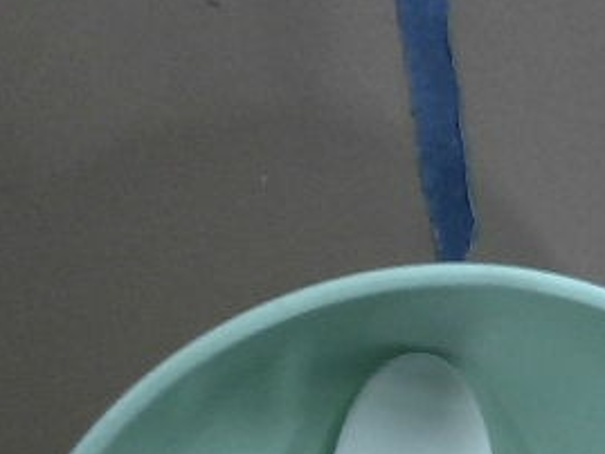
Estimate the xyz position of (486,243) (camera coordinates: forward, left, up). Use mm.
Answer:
(202, -36, -3)

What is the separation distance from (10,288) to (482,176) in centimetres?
9.1

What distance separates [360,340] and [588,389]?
4.4 cm

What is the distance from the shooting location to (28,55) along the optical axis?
0.645 ft

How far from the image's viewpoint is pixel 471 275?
158mm

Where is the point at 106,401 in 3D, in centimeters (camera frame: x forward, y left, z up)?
(20.5, 3.7, -3.4)

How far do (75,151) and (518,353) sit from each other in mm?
89

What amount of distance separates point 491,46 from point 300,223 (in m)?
0.05

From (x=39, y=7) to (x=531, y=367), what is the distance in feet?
0.36

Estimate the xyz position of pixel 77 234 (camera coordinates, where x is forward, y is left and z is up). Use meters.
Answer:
(0.200, 0.041, -0.002)

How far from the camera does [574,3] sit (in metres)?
0.20

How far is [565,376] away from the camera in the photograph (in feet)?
0.62

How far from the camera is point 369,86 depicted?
0.20 m

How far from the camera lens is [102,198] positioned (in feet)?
0.66

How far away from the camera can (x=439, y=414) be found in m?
0.19

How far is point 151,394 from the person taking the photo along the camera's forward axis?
0.491ft

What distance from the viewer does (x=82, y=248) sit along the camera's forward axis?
20.1 centimetres

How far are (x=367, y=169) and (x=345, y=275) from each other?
21 millimetres
